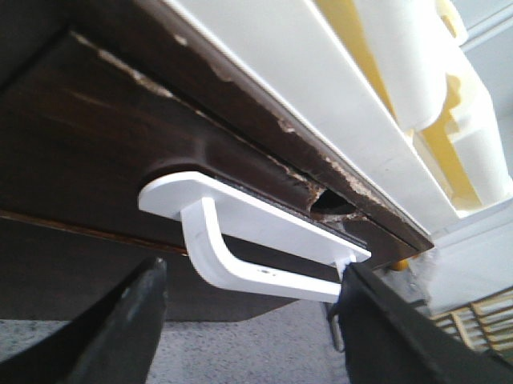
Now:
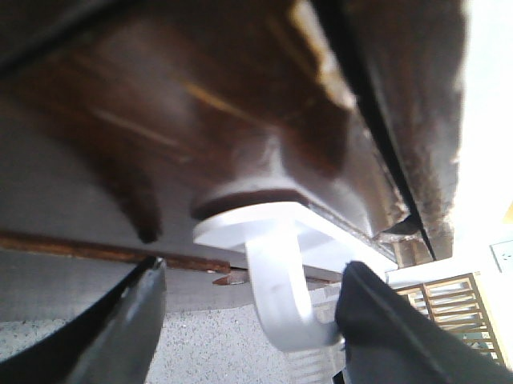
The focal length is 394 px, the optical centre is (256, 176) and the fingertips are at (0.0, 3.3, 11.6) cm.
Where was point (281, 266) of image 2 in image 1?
[201, 220]
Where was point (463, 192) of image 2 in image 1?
[345, 160]
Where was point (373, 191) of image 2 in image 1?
[253, 161]
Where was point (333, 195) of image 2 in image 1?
[231, 169]
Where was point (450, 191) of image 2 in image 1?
[320, 158]
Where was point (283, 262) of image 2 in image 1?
[202, 217]
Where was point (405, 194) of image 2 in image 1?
[283, 162]
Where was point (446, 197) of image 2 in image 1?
[324, 164]
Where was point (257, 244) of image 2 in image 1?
[187, 210]
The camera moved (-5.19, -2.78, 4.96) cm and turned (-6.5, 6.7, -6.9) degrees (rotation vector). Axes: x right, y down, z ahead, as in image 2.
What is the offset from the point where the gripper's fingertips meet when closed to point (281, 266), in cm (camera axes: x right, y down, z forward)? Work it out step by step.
Match in image 1: (201, 220)
Lens distortion: small
Corrected for the turn = (201, 220) rotated by (6.5, -6.7, 6.9) degrees = (151, 166)
Parallax in x = 151 - 281 = -130 px
Pixels from centre = 151 - 256 = -105 px
Depth = (focal length * move right - pixels from centre * move ahead) / parallax = (394 * (-5.19) - (-105) * 4.96) / (-130) = (-2044.86 - (-520.8)) / (-130) = -1524.06 / (-130) = 11.7 cm
Right of the camera = (x - centre x) * depth / focal length = (281 - 256) * 11.7 / 394 = 0.7 cm
Down from the camera = (y - centre y) * depth / focal length = (266 - 176) * 11.7 / 394 = 2.7 cm
Offset = (right, down, depth) - fingertips = (0.7, 2.7, 11.7) - (0.0, 3.3, 11.6) = (0.7, -0.6, 0.1) cm
Between the fingers? yes
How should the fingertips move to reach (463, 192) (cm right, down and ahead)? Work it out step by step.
Match in image 1: (345, 160)
Lens distortion: small
Corrected for the turn = (345, 160) rotated by (6.5, -6.7, 6.9) degrees = (302, 124)
Parallax in x = 302 - 463 = -161 px
Pixels from centre = 302 - 256 = 46 px
Depth = (focal length * move right - pixels from centre * move ahead) / parallax = (394 * (-5.19) - 46 * 4.96) / (-161) = (-2044.86 - 228.16) / (-161) = -2273.02 / (-161) = 14.1 cm
Right of the camera = (x - centre x) * depth / focal length = (463 - 256) * 14.1 / 394 = 7.4 cm
Down from the camera = (y - centre y) * depth / focal length = (192 - 176) * 14.1 / 394 = 0.6 cm
Offset = (right, down, depth) - fingertips = (7.4, 0.6, 14.1) - (0.0, 3.3, 11.6) = (7.4, -2.7, 2.5) cm
Between the fingers? no
